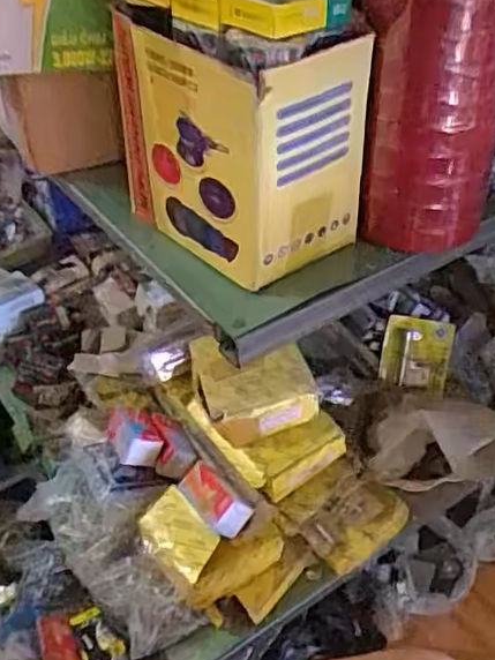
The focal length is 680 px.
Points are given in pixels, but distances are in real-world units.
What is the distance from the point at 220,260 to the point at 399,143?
171 millimetres

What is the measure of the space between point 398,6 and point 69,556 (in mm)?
789

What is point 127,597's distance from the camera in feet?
2.940

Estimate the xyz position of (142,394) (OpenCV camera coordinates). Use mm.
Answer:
(-173, 107, 1131)

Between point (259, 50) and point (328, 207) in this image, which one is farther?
point (328, 207)

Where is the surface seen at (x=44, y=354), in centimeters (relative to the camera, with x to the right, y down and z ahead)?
(-35.6, 4.6, 121.9)

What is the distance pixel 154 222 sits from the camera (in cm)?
62.1

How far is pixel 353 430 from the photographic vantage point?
105.0 centimetres

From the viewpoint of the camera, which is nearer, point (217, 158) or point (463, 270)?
point (217, 158)

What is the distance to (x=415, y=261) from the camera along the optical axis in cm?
59.2

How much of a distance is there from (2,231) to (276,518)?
2.884 ft

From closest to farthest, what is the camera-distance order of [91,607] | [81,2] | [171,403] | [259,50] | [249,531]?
1. [259,50]
2. [81,2]
3. [249,531]
4. [91,607]
5. [171,403]

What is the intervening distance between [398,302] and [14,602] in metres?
0.749

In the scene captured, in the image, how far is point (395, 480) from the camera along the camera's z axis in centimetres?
98.9

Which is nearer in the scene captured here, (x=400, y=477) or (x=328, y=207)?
(x=328, y=207)

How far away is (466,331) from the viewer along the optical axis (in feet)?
3.734

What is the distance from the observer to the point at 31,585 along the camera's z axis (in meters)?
0.981

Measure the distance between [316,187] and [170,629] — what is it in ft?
2.088

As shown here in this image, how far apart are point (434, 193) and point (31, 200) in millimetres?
1078

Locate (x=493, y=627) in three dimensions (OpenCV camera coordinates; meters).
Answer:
(0.395, 0.477, 1.030)

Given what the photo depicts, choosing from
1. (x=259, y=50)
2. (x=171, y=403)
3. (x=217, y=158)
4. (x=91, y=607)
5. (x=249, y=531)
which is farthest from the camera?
(x=171, y=403)

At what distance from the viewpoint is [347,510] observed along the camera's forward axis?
0.953 m

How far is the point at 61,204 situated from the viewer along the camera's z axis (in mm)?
1410
